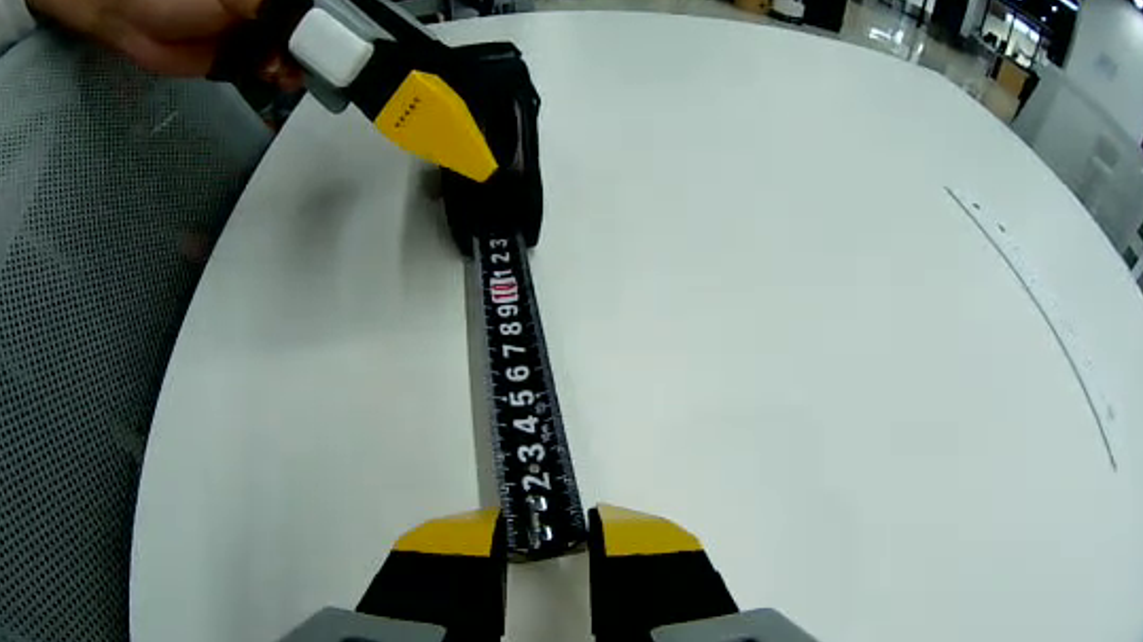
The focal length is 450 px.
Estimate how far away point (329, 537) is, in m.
0.129
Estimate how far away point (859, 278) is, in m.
0.203
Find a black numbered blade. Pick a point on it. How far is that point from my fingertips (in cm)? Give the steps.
Where the fingertips would meet: at (548, 503), depth ≈ 12.5 cm
Black numbered blade: at (533, 467), depth ≈ 12.8 cm
Forward = object depth - fingertip depth = 12.8 - 12.5 = 0.3 cm
Right of the fingertips ≈ -0.5 cm
Down from the fingertips ≈ -1.1 cm
Total distance = sqrt(forward^2 + right^2 + down^2) = sqrt(0.3^2 + (-0.5)^2 + (-1.1)^2) = 1.2 cm
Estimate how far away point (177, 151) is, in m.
0.222
